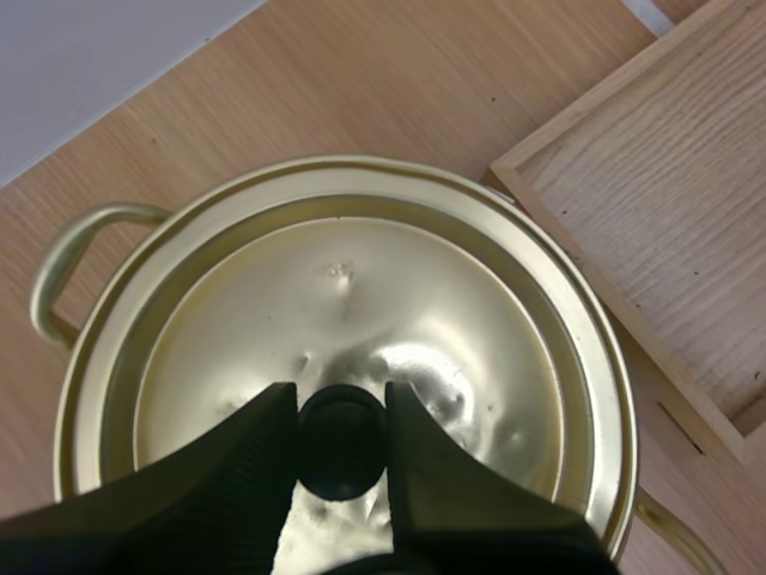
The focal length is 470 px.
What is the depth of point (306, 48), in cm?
24.3
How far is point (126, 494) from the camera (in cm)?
6.7
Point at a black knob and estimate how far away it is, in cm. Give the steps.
Pixel: (341, 445)
Edges: (339, 501), (344, 385)
Size in the image = sqrt((344 - 339)^2 + (501 - 385)^2) = 116 px
Real size ≈ 2.8 cm
Depth = focal length * real size / size in the image = 470 * 2.8 / 116 = 11.3 cm
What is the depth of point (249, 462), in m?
0.089
